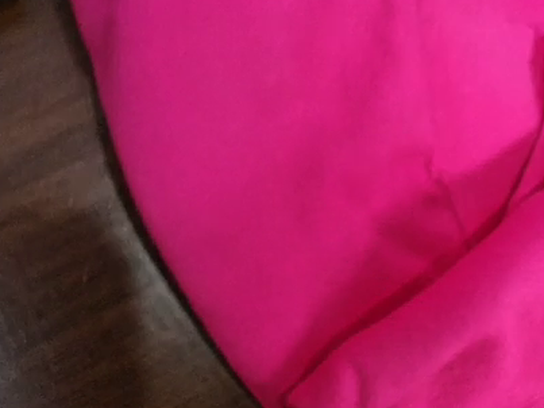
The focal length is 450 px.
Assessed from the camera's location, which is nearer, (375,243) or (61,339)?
(61,339)

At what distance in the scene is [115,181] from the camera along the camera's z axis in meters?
0.094

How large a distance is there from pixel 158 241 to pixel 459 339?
7.1cm

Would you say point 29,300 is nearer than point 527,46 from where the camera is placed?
Yes

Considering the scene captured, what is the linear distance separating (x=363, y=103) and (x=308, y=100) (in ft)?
0.049

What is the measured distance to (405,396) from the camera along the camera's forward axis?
0.302 ft

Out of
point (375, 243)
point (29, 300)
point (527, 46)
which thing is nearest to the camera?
point (29, 300)

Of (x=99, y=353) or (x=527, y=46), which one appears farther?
(x=527, y=46)

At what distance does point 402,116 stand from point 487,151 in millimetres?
31

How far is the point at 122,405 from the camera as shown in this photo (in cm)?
8.7

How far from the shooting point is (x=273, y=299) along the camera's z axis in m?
0.096

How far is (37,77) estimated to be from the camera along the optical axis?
0.091 m

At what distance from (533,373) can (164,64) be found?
121 millimetres

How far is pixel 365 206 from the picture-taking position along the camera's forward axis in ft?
0.351

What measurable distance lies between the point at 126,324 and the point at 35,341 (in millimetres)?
20

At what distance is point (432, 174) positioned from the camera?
0.114 metres

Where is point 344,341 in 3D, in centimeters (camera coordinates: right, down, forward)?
(1.6, 3.1, 9.8)

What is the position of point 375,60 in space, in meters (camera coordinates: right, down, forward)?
(0.027, -0.038, 0.112)

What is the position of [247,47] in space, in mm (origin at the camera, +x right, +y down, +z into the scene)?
(-6, -36, 102)

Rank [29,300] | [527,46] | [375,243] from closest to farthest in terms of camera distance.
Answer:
[29,300], [375,243], [527,46]

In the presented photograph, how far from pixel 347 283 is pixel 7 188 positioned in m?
0.078

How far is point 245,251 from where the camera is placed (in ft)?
0.314

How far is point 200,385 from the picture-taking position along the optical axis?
0.093m
